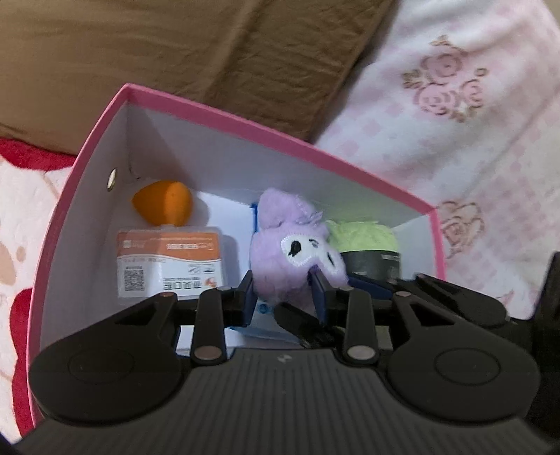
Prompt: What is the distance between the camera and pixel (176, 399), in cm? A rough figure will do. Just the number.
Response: 4

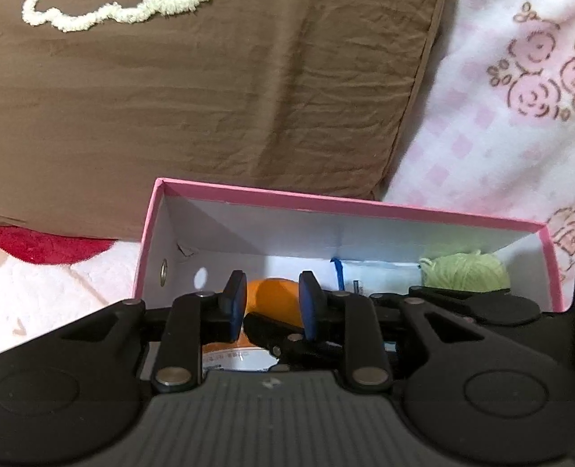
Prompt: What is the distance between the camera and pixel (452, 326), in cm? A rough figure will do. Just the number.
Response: 9

